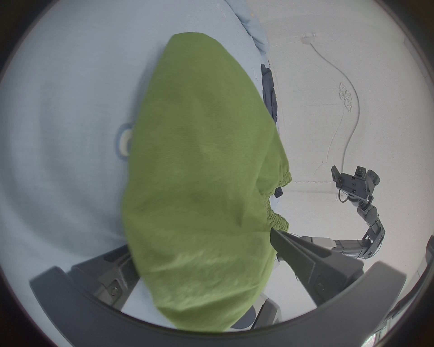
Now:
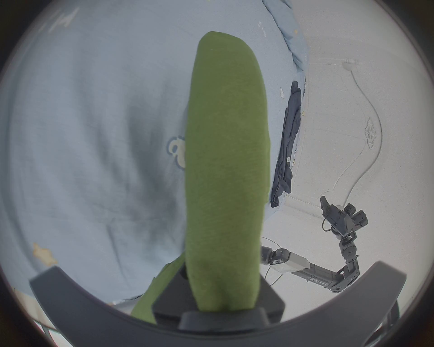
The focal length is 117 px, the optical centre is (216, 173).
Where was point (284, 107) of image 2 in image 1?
[260, 88]
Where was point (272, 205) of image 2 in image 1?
[277, 195]
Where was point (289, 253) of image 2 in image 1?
[311, 239]
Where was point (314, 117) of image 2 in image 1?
[287, 96]
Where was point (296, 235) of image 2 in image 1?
[304, 216]
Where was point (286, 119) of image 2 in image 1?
[265, 101]
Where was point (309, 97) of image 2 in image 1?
[277, 79]
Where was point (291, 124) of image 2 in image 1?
[271, 106]
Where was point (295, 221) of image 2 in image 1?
[299, 204]
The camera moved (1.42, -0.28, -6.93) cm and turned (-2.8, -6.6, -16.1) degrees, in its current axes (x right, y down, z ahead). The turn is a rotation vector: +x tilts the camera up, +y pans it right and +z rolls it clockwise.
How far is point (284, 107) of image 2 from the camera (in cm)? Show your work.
In image 1: (260, 88)
Lens distortion: too large to triangulate
Estimated depth ≈ 38.3 cm
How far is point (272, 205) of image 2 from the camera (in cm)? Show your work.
In image 1: (277, 195)
Lens distortion: too large to triangulate
Estimated depth ≈ 52.9 cm
